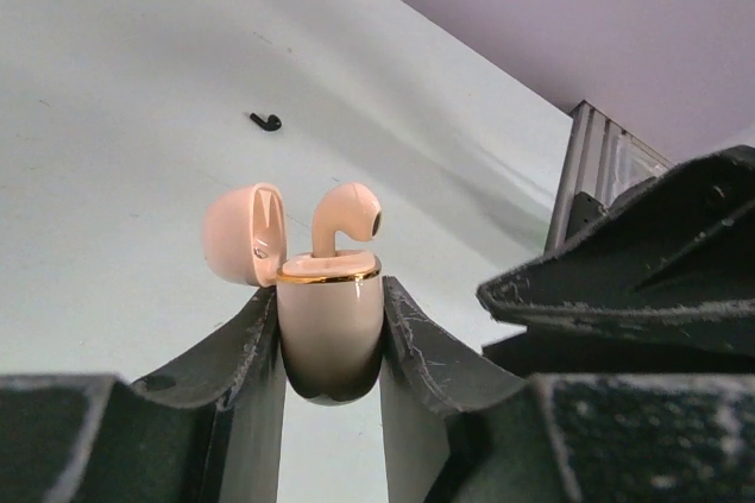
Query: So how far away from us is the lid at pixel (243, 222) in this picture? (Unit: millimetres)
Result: 101 mm
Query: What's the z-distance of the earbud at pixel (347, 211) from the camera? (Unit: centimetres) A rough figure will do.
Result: 14 cm
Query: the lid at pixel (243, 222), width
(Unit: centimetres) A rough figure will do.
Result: 2 cm
